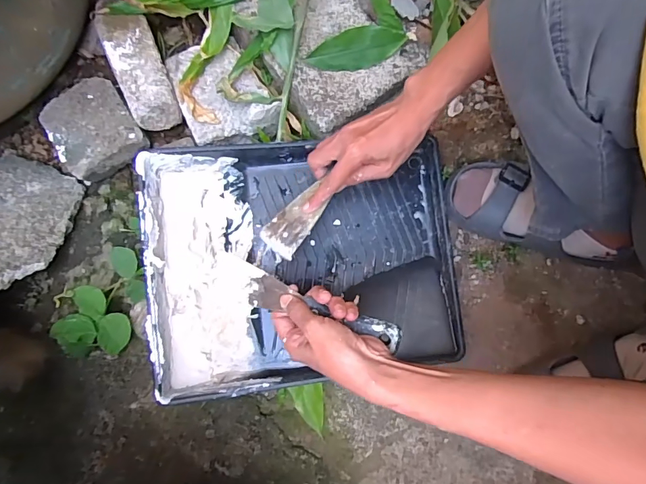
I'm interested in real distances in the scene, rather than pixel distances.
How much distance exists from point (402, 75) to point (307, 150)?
15.0cm

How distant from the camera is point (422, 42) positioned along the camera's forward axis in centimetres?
59.9

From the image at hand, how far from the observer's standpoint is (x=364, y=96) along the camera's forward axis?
1.665 feet

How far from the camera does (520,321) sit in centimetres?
54.3

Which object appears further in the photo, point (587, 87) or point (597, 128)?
point (597, 128)

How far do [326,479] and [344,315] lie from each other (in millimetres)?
241

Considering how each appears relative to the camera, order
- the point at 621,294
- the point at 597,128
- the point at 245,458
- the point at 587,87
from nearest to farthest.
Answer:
the point at 587,87 → the point at 597,128 → the point at 245,458 → the point at 621,294

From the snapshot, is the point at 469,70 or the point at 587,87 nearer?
the point at 587,87

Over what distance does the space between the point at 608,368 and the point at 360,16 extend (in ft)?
1.687

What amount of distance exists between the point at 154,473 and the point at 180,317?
185mm

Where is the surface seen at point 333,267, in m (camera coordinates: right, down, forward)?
(0.013, 0.033, 0.524)

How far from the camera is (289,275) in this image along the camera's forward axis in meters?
0.517

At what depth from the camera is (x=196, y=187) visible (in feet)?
1.779

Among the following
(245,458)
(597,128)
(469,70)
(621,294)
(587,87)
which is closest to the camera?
(587,87)

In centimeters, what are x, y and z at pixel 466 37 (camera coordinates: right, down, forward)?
(13.3, -18.9, 38.8)

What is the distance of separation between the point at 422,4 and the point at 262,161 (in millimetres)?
344

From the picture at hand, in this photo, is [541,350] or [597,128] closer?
[597,128]

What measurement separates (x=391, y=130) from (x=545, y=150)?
6.66 inches

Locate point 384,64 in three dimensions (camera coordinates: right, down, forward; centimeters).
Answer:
(7.6, -21.9, 51.6)

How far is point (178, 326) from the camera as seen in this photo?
0.500 m

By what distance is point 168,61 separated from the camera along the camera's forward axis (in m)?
0.563

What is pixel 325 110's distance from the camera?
1.644 ft

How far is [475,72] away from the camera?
39.3 centimetres
